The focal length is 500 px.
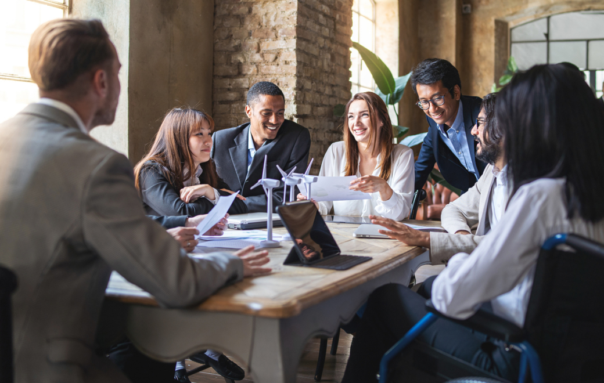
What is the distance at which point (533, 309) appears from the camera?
1.13m

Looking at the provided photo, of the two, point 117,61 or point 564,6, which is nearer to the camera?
point 117,61

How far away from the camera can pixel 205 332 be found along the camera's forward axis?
1155mm

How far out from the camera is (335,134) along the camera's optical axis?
5156 mm

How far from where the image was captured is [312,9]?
459cm

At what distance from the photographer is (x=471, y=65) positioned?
8.27 m

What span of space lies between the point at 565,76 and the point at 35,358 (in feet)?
4.57

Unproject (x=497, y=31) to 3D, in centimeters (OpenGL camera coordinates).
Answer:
(325, 267, -827)

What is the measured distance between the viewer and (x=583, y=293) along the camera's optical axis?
1.10 meters

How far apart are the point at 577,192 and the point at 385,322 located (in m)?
0.69

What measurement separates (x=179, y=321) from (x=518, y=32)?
354 inches

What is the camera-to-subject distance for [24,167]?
108 cm

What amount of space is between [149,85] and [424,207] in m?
3.48

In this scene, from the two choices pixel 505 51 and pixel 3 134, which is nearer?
pixel 3 134

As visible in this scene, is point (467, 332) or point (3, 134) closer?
point (3, 134)

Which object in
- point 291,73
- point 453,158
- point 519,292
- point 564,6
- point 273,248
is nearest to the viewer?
point 519,292

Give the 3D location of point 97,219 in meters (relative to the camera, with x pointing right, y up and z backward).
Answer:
(-0.43, -0.06, -1.05)

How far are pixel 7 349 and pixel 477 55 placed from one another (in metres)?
8.48

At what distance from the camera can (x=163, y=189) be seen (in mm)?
2492

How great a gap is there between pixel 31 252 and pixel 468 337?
3.66ft

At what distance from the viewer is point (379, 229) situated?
211 centimetres

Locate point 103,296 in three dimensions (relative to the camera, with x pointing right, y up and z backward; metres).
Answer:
(-0.47, -0.25, -1.19)

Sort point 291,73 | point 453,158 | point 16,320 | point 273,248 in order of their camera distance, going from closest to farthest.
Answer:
point 16,320 < point 273,248 < point 453,158 < point 291,73
